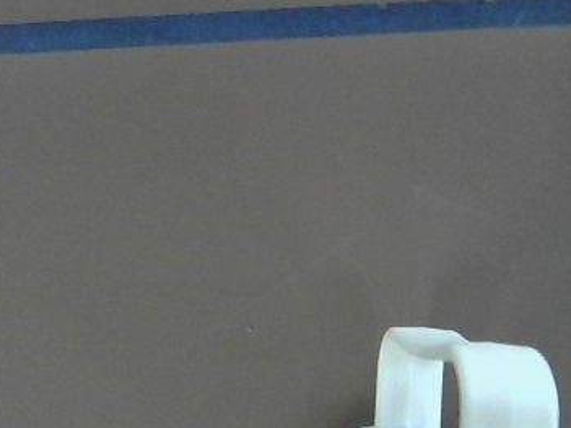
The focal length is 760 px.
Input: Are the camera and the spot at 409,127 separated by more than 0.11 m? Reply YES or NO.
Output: YES
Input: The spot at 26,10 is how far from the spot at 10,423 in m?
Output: 0.136 m
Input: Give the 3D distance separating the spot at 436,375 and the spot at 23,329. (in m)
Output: 0.133 m
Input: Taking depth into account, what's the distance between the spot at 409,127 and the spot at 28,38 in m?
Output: 0.127 m
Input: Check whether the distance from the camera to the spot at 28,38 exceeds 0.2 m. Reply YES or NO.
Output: YES
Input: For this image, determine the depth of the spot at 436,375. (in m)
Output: 0.231 m
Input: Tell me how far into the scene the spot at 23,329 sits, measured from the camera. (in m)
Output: 0.242 m
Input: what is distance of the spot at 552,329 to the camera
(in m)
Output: 0.239 m
